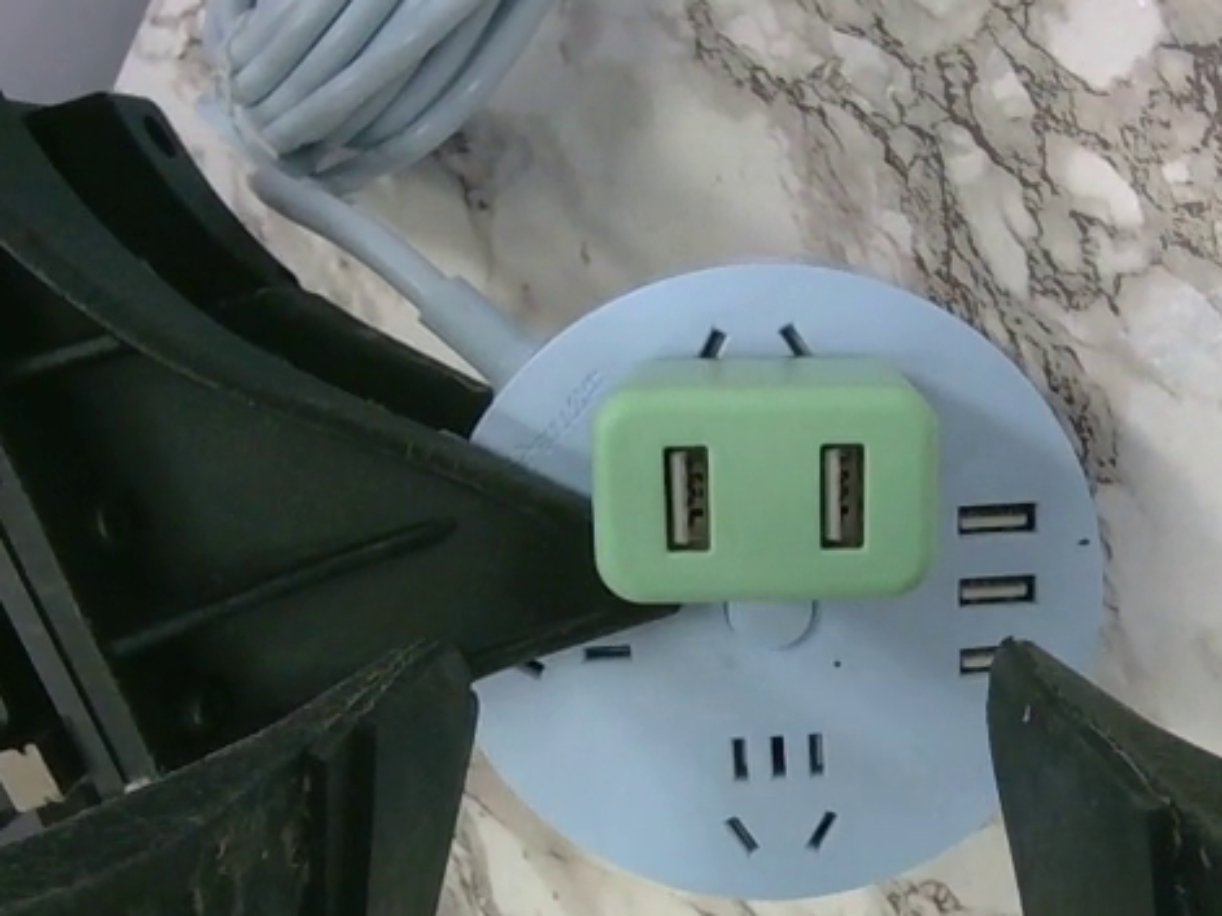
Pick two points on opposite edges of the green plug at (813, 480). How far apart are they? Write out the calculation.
Physical size ≈ 4.0 cm
Edges: (592, 480), (937, 480)
Apparent size = 937 - 592 = 345 px
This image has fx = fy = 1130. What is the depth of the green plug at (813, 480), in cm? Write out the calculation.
Depth = focal length * physical size / apparent size = 1130 * 4.0 / 345 = 13.1 cm
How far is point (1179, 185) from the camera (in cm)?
22.0
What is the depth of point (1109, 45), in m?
0.23
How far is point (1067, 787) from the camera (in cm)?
10.8
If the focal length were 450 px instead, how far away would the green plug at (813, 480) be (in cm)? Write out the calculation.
Depth = focal length * physical size / apparent size = 450 * 4.0 / 345 = 5.2 cm
